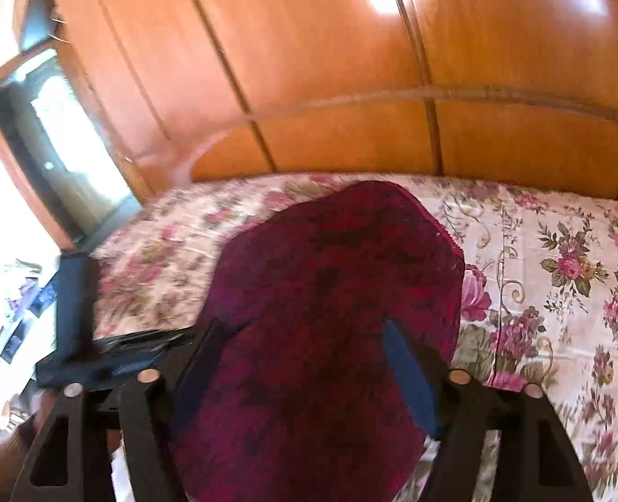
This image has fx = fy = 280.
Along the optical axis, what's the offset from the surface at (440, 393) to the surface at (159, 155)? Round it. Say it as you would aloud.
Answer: Sixty-seven centimetres.
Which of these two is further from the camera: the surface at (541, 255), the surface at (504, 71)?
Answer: The surface at (504, 71).
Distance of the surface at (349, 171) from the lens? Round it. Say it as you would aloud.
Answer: Fifty-three centimetres.
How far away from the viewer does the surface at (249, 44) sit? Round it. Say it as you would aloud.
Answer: Thirty-nine centimetres.
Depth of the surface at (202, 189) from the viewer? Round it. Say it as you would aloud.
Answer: Sixty-one centimetres.
